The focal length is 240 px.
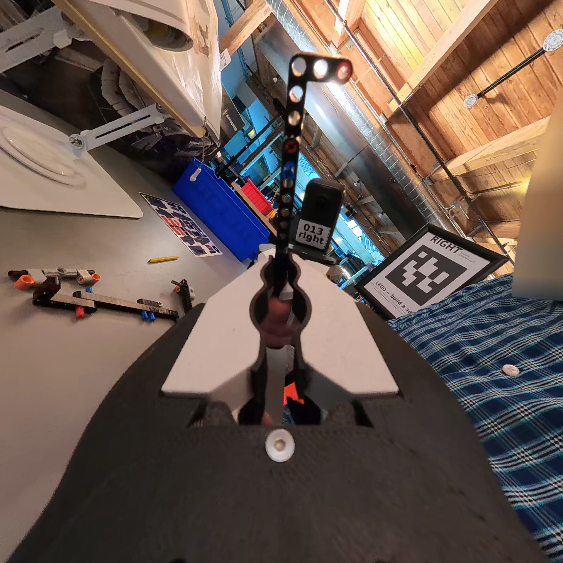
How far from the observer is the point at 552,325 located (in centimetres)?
23.3

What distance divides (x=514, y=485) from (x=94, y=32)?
1.442 feet

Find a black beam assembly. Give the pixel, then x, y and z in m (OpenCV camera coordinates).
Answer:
(106, 301), at (-0.153, 0.018, 0.207)

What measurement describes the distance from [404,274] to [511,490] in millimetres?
632

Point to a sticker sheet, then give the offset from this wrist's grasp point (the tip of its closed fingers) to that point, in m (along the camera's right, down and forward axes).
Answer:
(182, 225), offset (-0.210, -0.104, 0.352)

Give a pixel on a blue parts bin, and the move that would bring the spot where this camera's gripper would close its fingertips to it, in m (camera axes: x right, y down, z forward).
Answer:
(222, 210), offset (-0.158, -0.174, 0.478)

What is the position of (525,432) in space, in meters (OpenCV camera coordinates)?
(0.179, 0.110, 0.173)

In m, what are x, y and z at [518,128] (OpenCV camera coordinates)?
(2.631, -1.702, 2.624)

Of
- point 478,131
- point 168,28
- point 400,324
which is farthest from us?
point 478,131

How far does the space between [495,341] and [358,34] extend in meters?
4.96

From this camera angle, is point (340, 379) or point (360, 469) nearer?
point (360, 469)

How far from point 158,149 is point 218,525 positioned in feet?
2.23

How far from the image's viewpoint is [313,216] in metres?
0.28

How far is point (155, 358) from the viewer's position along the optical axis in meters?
0.07

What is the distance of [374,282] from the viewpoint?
773 mm

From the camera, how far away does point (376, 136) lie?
3539mm

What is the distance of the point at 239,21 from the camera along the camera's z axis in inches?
139.15

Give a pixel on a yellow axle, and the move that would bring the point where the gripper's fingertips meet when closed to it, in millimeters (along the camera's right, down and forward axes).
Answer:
(163, 259), offset (-169, -16, 187)

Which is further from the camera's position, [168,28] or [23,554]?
[168,28]

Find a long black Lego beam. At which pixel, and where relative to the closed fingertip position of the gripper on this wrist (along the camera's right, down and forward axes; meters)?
(291, 131), offset (0.004, -0.045, -0.056)

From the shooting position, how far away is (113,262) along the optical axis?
10.22 inches

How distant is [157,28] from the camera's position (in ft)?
0.65
